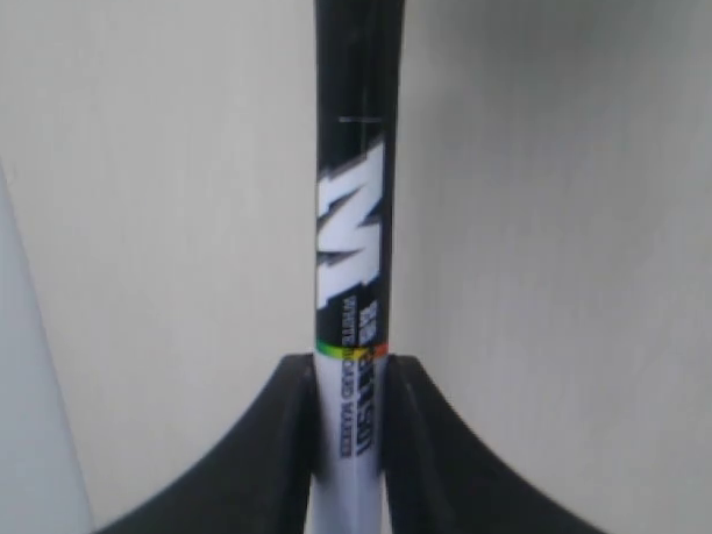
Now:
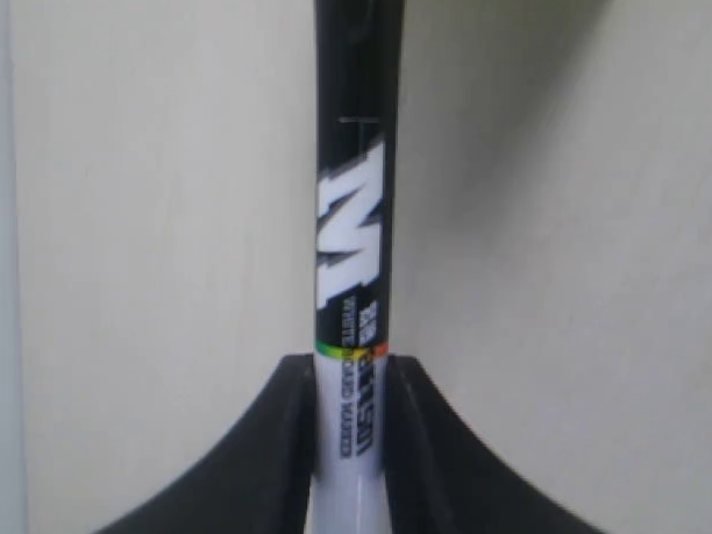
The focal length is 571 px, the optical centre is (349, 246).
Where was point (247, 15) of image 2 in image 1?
out of view
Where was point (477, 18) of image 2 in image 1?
out of view
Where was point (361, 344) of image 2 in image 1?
moved
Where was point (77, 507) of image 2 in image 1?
[126, 344]
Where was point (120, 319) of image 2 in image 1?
out of view
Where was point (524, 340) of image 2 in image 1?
out of view
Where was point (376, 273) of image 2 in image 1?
moved
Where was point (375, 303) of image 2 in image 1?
moved
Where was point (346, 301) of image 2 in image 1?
moved
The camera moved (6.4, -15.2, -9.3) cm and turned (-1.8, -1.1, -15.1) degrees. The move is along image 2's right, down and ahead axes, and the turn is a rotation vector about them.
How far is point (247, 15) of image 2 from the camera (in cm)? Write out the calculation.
Same point in image 1: out of view, so can't triangulate
Estimated depth ≈ 17.9 cm
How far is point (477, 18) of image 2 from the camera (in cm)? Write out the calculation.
Same point in image 1: out of view, so can't triangulate
Estimated depth ≈ 12.9 cm
